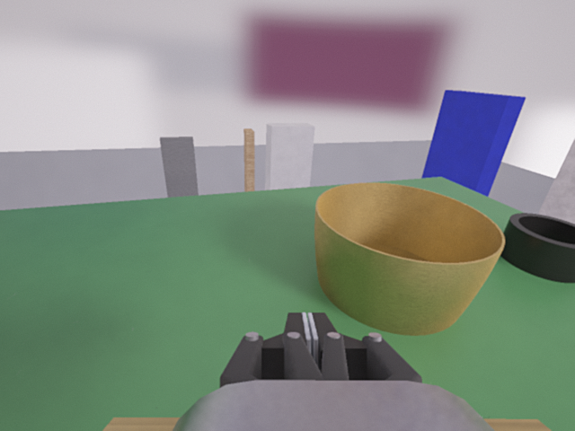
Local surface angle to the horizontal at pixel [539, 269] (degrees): 90°
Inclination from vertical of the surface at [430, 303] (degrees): 7°
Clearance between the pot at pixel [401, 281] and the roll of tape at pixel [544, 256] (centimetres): 9.7 centimetres
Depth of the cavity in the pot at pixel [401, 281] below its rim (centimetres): 8.5 centimetres
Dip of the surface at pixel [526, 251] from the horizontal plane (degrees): 90°
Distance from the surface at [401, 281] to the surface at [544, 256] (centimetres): 24.6 centimetres
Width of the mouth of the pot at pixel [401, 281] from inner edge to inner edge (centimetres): 17.5 centimetres
